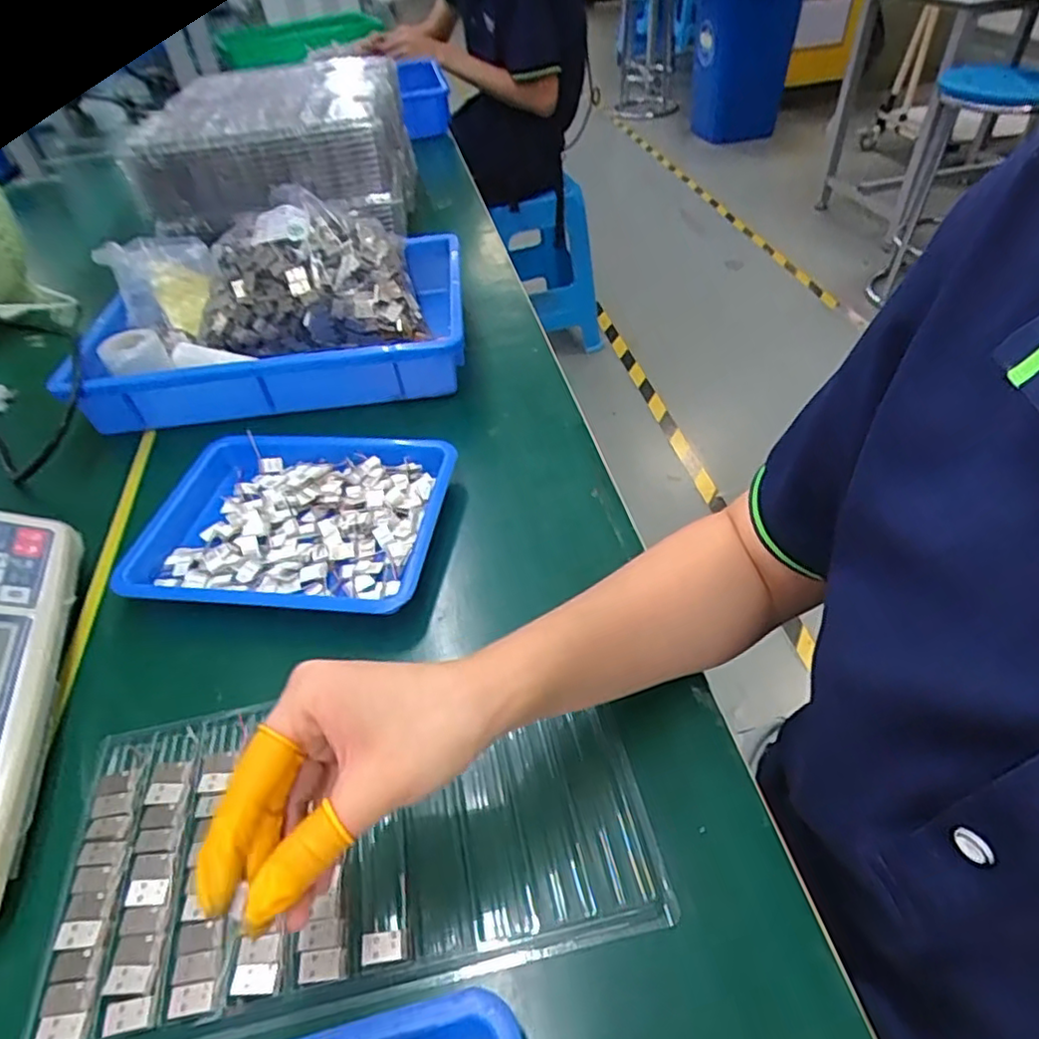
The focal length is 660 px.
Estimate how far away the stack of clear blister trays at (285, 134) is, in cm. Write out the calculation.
Edges: (118, 151), (414, 151)
Real size ≈ 39.5 cm
Apparent size = 414 - 118 = 296 px
Depth = focal length * real size / apparent size = 660 * 39.5 / 296 = 88.1 cm
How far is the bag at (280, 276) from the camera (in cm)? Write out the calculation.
Edges: (117, 287), (405, 255)
Real size ≈ 29.9 cm
Apparent size = sqrt((405 - 117)^2 + (287 - 255)^2) = 290 px
Depth = focal length * real size / apparent size = 660 * 29.9 / 290 = 68.0 cm
